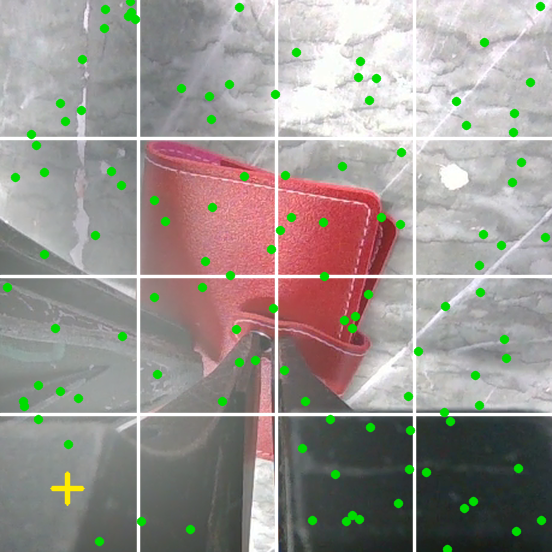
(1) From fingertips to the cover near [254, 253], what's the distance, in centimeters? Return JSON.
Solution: {"estimate_cm": 2.9}
